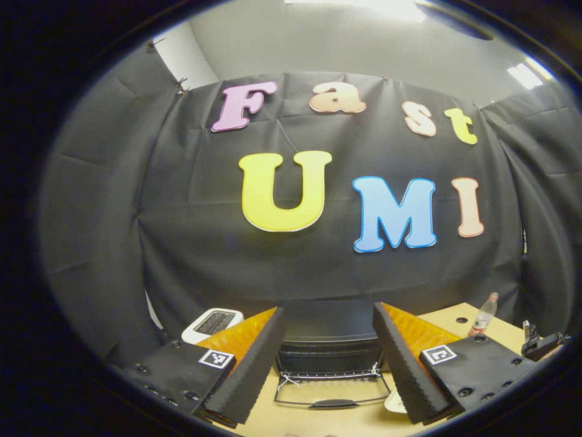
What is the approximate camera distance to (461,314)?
0.472 m

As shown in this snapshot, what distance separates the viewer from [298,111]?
0.753m

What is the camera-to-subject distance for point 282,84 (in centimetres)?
77.5

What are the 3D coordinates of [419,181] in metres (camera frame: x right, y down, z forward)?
(0.528, -0.180, 0.663)

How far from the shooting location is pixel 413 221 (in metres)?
0.657

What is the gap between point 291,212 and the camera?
0.692 metres

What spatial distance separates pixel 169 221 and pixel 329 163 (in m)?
0.724

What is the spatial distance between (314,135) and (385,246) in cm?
58.5

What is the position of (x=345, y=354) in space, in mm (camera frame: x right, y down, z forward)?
(137, 450, 414)

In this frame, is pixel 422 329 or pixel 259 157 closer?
pixel 422 329

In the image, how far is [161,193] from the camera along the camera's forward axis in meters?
0.739

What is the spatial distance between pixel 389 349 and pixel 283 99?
39.93 inches

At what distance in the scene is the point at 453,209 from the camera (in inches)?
24.94

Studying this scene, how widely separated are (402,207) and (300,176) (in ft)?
1.391

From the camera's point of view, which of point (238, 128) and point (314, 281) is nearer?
point (314, 281)

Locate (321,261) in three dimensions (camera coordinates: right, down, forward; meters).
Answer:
(0.108, 0.178, 0.677)

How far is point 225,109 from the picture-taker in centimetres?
79.2

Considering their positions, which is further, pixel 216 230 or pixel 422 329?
pixel 216 230

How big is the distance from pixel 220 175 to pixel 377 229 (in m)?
0.669

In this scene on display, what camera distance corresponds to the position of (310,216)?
2.240 ft

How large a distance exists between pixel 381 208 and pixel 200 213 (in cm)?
70.7
